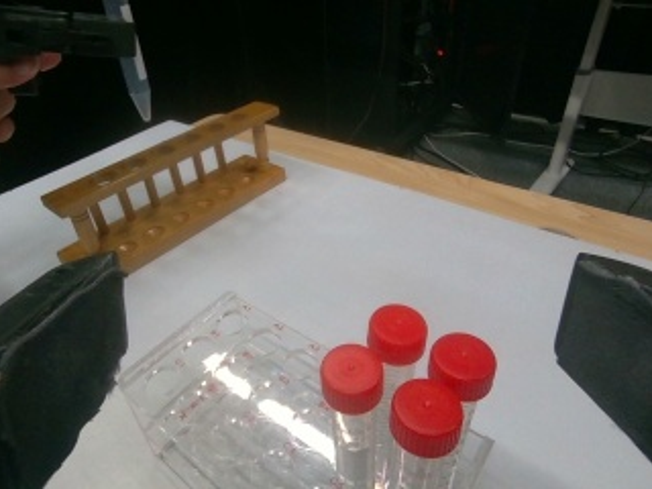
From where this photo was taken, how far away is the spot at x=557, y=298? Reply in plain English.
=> The spot at x=557, y=298 has a depth from the camera of 344 millimetres.
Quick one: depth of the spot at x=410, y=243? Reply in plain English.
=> The spot at x=410, y=243 has a depth from the camera of 404 millimetres.
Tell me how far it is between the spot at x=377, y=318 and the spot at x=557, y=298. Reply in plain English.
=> A straight line from the spot at x=377, y=318 to the spot at x=557, y=298 would be 238 millimetres long.
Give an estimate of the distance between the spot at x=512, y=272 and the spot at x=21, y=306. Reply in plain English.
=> The Euclidean distance from the spot at x=512, y=272 to the spot at x=21, y=306 measures 363 millimetres.
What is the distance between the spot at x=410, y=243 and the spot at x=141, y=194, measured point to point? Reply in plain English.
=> The direct distance between the spot at x=410, y=243 and the spot at x=141, y=194 works out to 305 millimetres.
